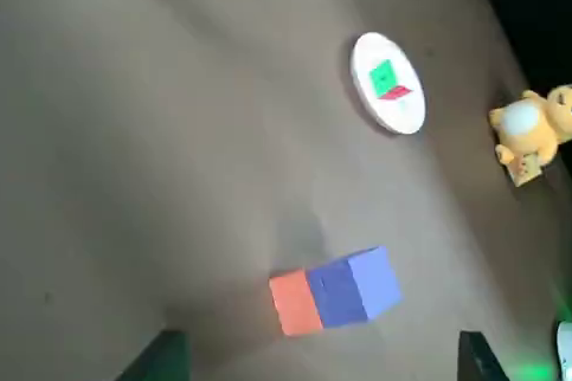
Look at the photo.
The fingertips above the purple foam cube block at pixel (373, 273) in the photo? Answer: Nope.
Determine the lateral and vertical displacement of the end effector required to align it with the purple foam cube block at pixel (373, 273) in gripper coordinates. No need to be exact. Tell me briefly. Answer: Shift 1 inch to the right and 3 inches down.
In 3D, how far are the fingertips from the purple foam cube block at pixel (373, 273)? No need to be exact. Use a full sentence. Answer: The purple foam cube block at pixel (373, 273) is located 11 inches from the end effector's fingertips.
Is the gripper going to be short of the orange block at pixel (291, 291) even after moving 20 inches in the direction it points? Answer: Nope
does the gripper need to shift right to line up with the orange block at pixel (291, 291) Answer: Nope
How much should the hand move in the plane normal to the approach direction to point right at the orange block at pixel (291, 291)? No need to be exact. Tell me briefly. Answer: The gripper should go 2 inches left and 4 inches down.
